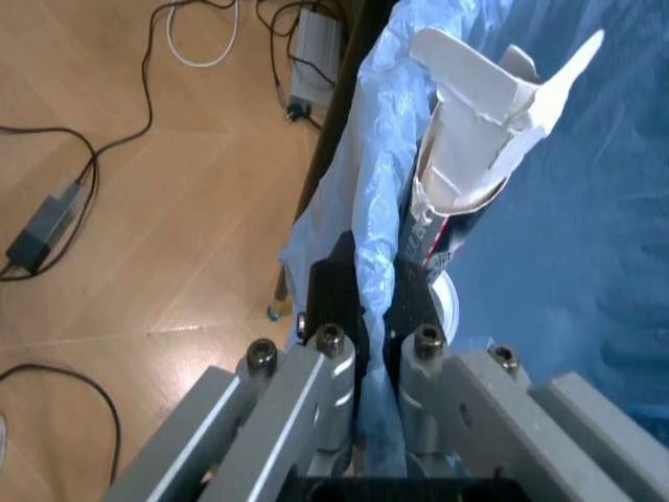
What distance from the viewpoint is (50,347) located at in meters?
0.713

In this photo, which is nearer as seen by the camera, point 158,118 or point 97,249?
point 97,249

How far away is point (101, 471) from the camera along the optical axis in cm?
67.8

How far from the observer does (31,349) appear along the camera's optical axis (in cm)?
70.3

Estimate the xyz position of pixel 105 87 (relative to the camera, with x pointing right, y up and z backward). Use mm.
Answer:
(-611, 323, -893)

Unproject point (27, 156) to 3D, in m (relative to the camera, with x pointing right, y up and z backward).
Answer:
(-0.737, 0.167, -0.803)

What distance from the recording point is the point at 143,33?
96.0cm

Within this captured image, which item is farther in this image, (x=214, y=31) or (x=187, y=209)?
(x=214, y=31)

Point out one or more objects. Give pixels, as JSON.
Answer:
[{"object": "blue bag", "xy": [381, 224]}, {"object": "tube", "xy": [465, 200]}]

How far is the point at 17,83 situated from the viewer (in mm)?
842

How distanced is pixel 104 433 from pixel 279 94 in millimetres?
777

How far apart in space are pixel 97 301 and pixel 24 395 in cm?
18.3

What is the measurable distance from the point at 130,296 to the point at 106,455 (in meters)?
0.252

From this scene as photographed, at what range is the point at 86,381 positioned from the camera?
0.712m

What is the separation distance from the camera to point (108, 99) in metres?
0.886

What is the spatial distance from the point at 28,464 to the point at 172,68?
2.540 feet

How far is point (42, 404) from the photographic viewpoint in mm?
684
